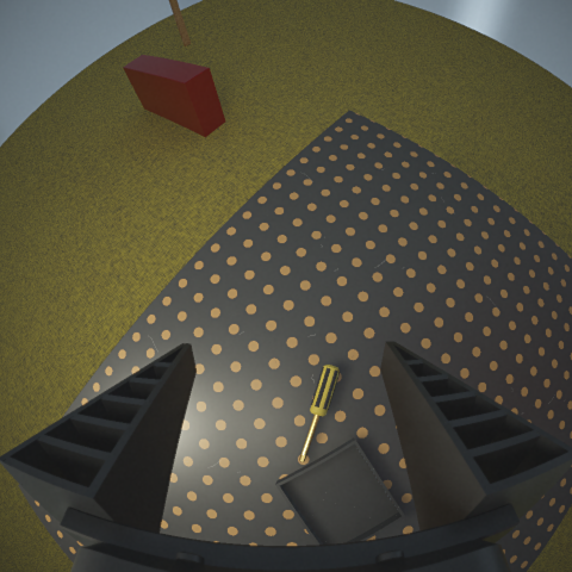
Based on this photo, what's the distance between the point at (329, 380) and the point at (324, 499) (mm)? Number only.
172
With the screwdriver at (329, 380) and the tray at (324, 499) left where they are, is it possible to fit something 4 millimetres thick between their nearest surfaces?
Yep.
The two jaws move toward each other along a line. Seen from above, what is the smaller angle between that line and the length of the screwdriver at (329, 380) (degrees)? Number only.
72
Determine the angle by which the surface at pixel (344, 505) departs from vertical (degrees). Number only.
90
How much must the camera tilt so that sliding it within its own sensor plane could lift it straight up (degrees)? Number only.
69
